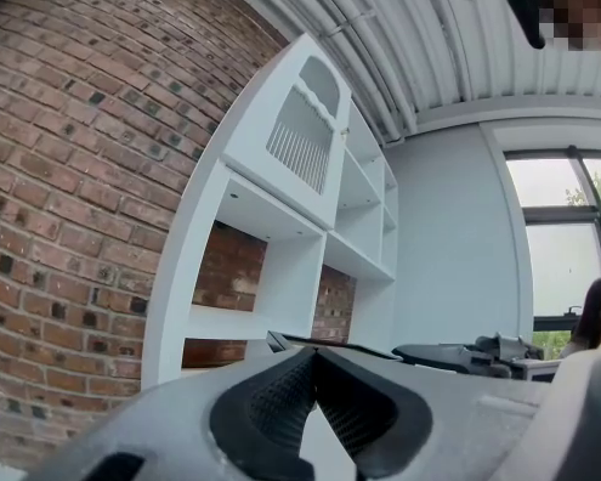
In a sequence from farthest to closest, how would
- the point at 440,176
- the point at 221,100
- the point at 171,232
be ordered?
1. the point at 440,176
2. the point at 221,100
3. the point at 171,232

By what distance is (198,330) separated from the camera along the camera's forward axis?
21.9 cm

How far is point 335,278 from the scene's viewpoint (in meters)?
1.018

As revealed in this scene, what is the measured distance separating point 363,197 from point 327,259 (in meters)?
0.344

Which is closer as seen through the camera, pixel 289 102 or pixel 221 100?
pixel 289 102

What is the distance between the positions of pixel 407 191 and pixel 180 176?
148.8cm

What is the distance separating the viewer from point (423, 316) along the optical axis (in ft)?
2.962

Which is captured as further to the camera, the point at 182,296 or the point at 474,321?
the point at 474,321

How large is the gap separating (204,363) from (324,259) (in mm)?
574

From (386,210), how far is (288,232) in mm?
623

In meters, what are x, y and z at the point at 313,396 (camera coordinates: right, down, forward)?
(0.007, 0.094, 0.088)

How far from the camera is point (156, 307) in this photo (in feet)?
0.870

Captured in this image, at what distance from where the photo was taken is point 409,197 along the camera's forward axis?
129.8 cm

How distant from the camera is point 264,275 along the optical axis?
554 millimetres

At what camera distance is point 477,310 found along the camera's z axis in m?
0.753

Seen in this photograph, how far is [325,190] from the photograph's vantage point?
445 mm

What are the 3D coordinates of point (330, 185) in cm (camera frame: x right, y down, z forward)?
(7.6, -14.3, 46.0)

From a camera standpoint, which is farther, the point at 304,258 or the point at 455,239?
the point at 455,239

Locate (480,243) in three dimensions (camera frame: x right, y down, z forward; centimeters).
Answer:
(114.5, -0.9, 87.2)

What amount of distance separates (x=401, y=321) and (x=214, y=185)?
45.24 inches

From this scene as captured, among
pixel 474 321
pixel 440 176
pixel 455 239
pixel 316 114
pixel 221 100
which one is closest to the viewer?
pixel 316 114

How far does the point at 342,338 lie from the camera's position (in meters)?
1.040

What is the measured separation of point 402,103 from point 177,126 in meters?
1.421
